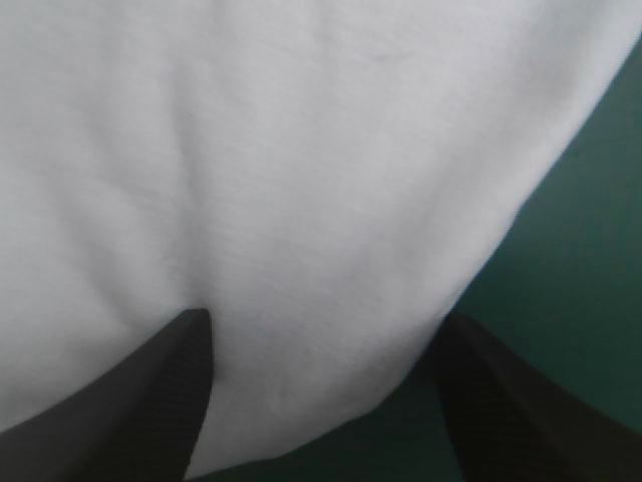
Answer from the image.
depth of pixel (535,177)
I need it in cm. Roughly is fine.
11

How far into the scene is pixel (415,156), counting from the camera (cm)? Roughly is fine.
11

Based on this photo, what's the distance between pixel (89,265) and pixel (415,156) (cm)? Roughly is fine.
8

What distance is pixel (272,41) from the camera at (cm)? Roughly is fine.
10

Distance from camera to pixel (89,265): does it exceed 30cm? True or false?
false

